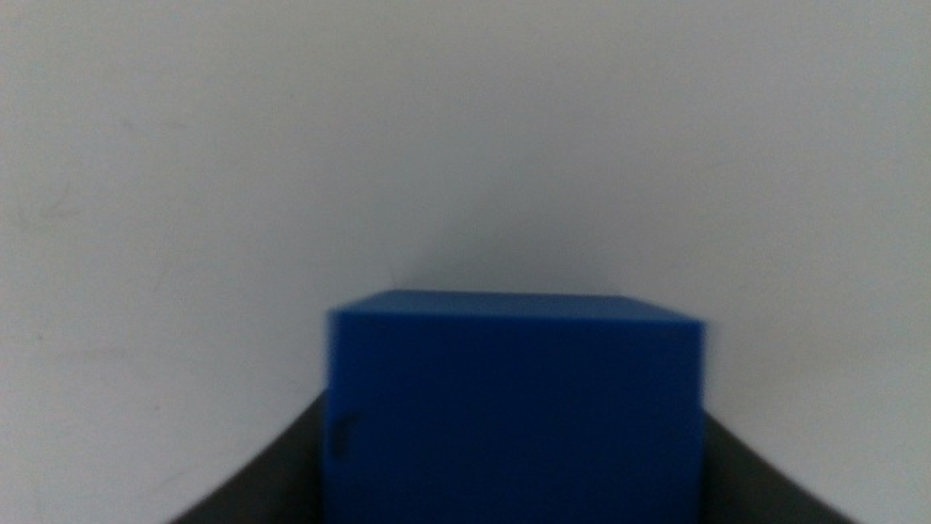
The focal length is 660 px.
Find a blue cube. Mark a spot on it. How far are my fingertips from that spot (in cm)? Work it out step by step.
Where the fingertips would meet: at (496, 442), depth: about 11.9 cm
Blue cube: at (515, 399), depth: about 9.1 cm
Forward = object depth - fingertip depth = 9.1 - 11.9 = -2.8 cm
Right of the fingertips: about 0.1 cm
Down from the fingertips: about -1.4 cm
Distance = sqrt(forward^2 + right^2 + down^2) = sqrt((-2.8)^2 + 0.1^2 + (-1.4)^2) = 3.1 cm
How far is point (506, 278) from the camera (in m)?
0.137
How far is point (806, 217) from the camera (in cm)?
13.5
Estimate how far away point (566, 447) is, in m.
0.090
